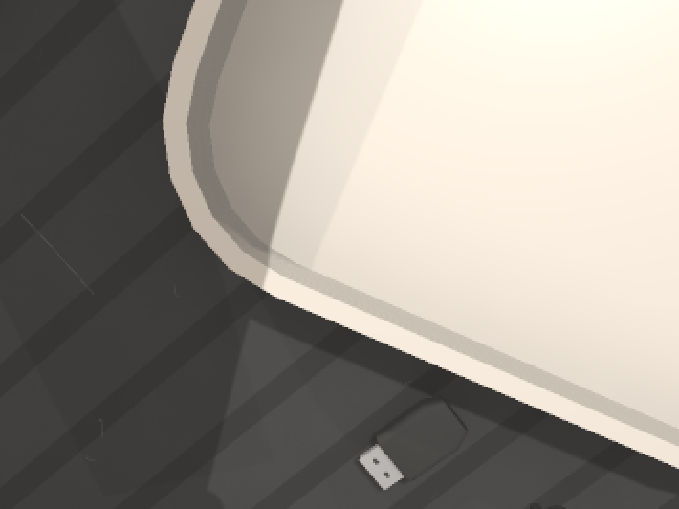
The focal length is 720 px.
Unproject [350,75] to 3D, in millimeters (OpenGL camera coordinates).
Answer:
(4, 52, -221)

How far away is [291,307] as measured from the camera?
9.29 inches

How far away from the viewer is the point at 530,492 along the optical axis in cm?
24.0

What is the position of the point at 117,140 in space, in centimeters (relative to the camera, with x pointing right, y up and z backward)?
(-6.7, 3.4, -23.2)

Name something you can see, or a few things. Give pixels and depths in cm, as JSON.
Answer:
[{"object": "tray", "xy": [620, 140], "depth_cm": 21.8}]

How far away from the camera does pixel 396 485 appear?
0.243 metres

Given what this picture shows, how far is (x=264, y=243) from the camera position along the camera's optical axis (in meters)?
0.230

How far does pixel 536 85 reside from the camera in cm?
21.8

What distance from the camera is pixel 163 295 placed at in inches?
9.39

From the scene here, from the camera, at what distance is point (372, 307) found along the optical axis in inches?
8.48

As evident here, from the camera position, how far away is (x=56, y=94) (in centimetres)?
23.2
